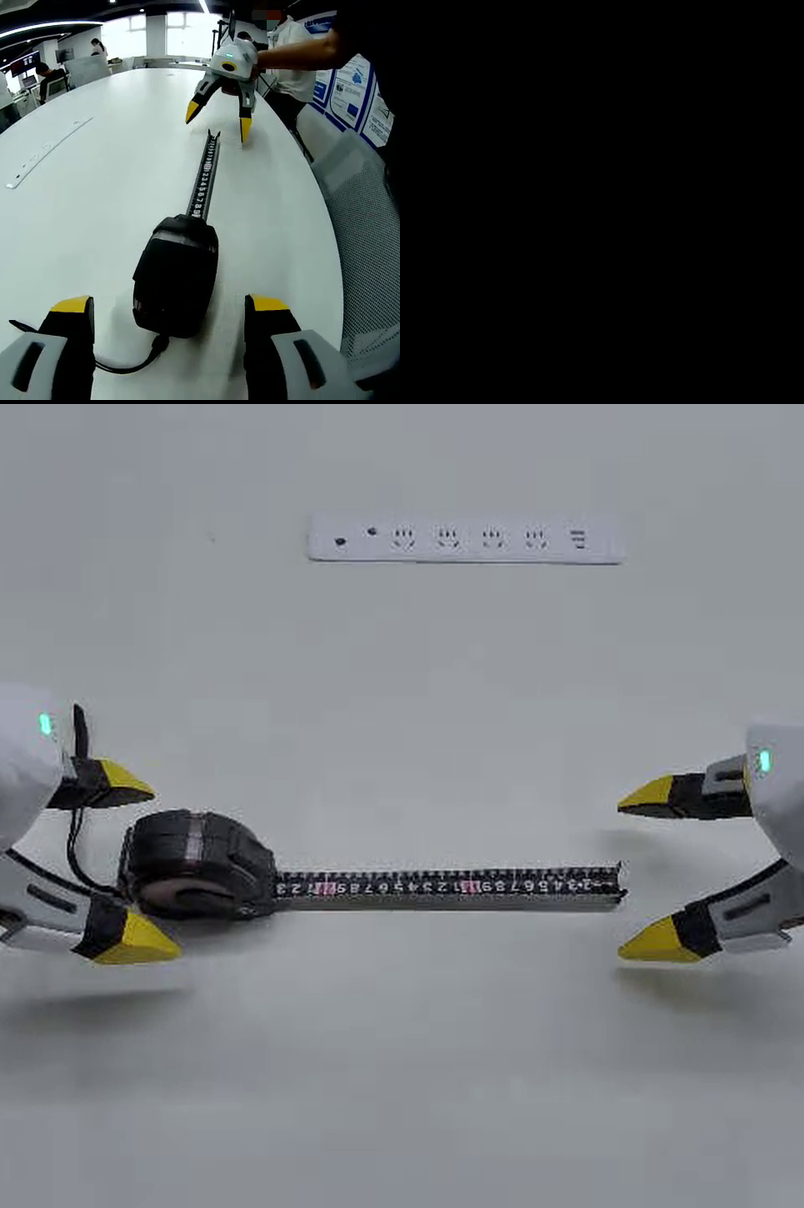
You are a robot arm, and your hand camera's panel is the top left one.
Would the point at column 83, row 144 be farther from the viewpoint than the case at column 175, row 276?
yes

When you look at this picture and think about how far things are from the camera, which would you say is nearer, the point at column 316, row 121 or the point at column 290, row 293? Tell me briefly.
Looks like the point at column 290, row 293.

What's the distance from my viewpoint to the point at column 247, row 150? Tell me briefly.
Approximately 34.0 centimetres.

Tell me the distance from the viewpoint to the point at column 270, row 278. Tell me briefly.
About 17.0 centimetres from the camera.

